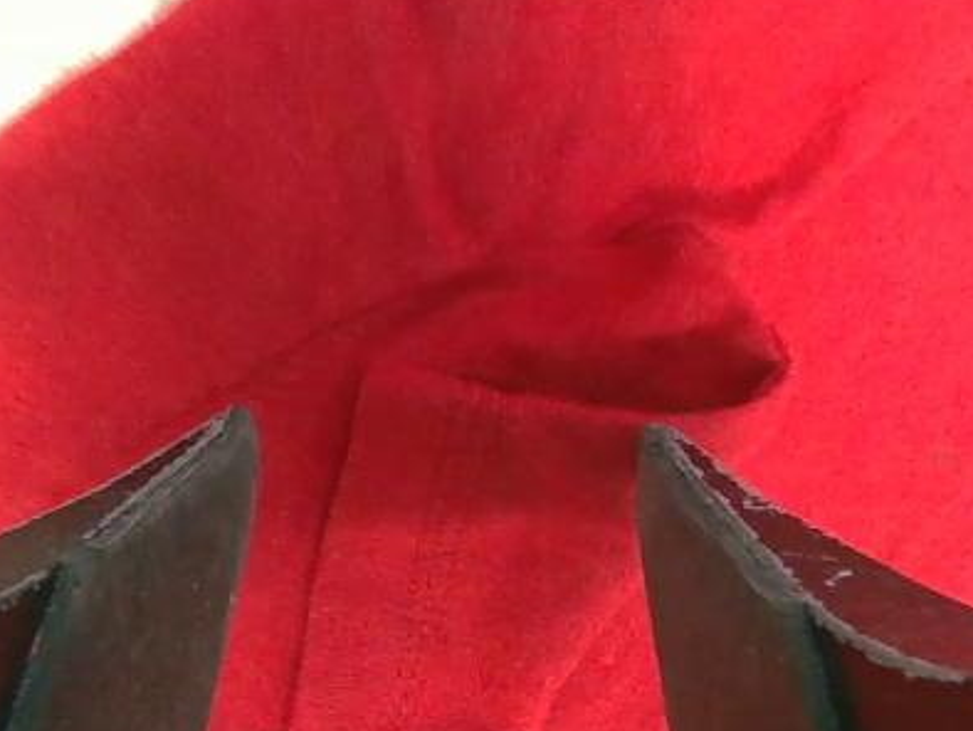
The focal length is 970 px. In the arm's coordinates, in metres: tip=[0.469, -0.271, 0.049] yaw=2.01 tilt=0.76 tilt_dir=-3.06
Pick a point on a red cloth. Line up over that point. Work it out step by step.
Red cloth: pixel (791, 97)
Spot straight below the gripper: (403, 399)
Offset right in the picture ≈ 0.076 m
Offset up in the picture ≈ 0.056 m
Picture right, in the arm's axes = (cos(yaw), sin(yaw)) = (cos(2.01), sin(2.01)) = (-0.425, 0.905)
Picture up, in the arm's axes = (-sin(yaw), cos(yaw)) = (-0.905, -0.425)
Move = offset right × picture right + offset up × picture up = 0.076 × (-0.425, 0.905) + 0.056 × (-0.905, -0.425) = (-0.083, 0.045) m
New position = tip + move = (0.469, -0.271) + (-0.083, 0.045) = (0.386, -0.226) m
Distance to move = √((-0.083)² + 0.045²) = 0.094 m
Already lined up (within 0.02 m)? 0.094 ≥ 0.02, so no
